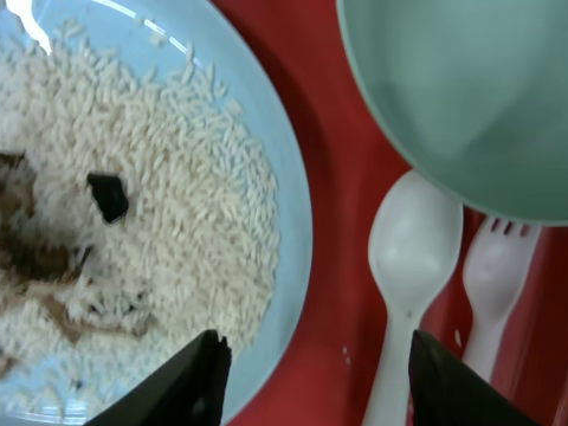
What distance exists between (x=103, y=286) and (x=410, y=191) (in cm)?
10.8

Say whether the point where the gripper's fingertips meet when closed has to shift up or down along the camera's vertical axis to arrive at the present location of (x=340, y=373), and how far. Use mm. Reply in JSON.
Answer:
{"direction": "down", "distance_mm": 32}

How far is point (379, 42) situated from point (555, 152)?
0.238 ft

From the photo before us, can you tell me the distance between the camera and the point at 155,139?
4.72 inches

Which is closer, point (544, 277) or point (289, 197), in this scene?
point (289, 197)

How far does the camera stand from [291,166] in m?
0.12

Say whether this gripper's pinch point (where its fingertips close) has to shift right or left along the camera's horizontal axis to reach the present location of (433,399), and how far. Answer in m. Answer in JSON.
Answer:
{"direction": "right", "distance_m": 0.021}

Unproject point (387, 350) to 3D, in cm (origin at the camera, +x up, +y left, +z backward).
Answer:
(-5.3, -4.0, -14.5)

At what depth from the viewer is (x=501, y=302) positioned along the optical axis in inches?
5.75

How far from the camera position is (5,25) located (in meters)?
0.12

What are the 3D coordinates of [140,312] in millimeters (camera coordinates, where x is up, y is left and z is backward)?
(-33, 48, -132)

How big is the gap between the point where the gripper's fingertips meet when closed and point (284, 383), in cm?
7.3

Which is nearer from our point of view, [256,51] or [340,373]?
[256,51]

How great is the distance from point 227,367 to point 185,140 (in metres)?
0.07

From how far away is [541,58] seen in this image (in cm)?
12.7

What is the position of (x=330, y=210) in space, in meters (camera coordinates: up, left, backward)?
(0.001, -0.018, -0.142)

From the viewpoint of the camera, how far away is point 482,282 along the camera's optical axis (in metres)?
0.14

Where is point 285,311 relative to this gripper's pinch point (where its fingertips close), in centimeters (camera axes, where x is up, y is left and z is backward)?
(0.1, 0.7, -3.3)

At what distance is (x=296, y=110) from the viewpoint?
135 mm

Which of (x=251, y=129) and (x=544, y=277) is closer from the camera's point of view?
(x=251, y=129)

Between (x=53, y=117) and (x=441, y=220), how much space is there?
130 millimetres

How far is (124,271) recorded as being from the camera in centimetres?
12.9

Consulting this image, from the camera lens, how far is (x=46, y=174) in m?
0.12

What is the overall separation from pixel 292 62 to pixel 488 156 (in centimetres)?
7.7

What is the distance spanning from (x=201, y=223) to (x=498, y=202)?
0.09 meters
